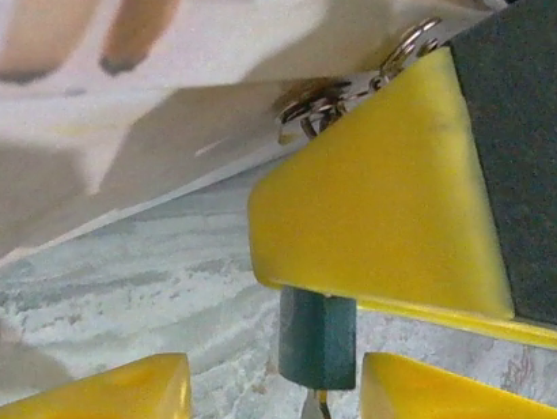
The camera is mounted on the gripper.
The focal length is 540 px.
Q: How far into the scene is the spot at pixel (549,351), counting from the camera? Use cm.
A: 29.7 cm
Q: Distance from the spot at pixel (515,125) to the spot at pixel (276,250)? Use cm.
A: 4.0 cm
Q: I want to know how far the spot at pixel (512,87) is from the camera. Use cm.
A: 6.3 cm
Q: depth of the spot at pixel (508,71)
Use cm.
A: 6.4 cm
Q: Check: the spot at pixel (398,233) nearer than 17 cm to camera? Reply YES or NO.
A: YES
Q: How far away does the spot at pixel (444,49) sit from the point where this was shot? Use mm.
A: 69 mm
